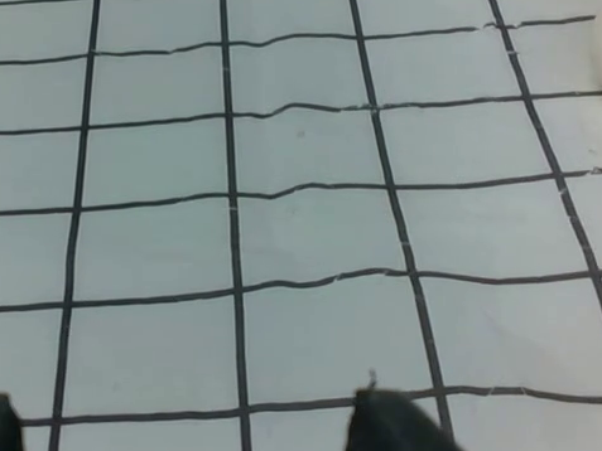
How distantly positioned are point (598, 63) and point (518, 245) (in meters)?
0.07

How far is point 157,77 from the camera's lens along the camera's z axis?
37.6 cm

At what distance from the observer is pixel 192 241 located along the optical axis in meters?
0.32

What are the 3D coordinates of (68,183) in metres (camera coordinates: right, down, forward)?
(-0.070, -0.013, 0.340)

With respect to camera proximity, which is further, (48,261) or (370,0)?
(370,0)

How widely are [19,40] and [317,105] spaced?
111mm

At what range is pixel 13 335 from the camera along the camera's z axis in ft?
0.98

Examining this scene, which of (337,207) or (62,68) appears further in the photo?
(62,68)

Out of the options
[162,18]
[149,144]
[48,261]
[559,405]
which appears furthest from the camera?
[162,18]

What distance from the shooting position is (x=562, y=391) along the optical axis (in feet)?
0.94

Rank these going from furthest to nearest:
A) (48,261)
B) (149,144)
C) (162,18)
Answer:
(162,18) > (149,144) > (48,261)

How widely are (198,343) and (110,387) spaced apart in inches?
1.03

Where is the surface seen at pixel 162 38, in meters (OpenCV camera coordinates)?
(-0.048, -0.065, 0.392)

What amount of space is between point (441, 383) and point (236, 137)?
108 millimetres

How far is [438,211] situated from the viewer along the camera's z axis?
0.33m

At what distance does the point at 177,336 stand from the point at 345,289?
4.7cm

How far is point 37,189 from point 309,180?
0.08 metres

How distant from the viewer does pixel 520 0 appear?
0.41 meters

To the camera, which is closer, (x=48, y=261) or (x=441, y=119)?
(x=48, y=261)

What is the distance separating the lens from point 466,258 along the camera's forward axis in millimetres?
318

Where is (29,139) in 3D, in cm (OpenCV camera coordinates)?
(-8.6, -2.7, 35.5)

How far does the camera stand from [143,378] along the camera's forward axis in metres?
0.29

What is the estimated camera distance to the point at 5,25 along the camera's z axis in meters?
0.40
